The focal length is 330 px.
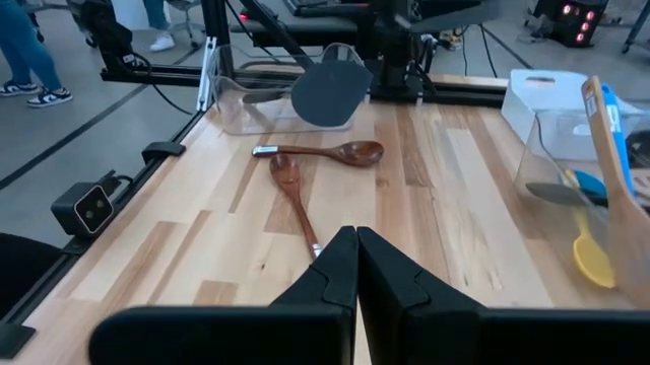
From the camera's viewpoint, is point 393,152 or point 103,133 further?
point 103,133

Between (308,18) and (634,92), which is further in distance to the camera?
(634,92)

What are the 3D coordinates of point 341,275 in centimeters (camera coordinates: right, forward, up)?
(0.4, 7.0, -1.9)

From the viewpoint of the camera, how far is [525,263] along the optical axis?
367 millimetres

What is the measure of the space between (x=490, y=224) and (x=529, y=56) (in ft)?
14.123

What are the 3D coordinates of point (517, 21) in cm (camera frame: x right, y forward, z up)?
(295.9, 503.6, 250.8)

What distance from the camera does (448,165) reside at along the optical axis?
0.516 metres

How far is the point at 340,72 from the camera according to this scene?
0.467 metres

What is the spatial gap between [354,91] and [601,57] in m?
4.860

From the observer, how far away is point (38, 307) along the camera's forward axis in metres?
0.307

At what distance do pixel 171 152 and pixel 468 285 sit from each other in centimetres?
44.9

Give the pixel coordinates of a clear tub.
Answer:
[240, 101]

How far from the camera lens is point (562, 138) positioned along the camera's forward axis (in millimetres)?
511

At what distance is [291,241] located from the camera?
38.3 centimetres

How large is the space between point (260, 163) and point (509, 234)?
13.83 inches

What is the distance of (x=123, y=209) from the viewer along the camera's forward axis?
0.414m

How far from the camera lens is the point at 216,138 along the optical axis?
558 mm

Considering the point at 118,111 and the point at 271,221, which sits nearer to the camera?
the point at 271,221
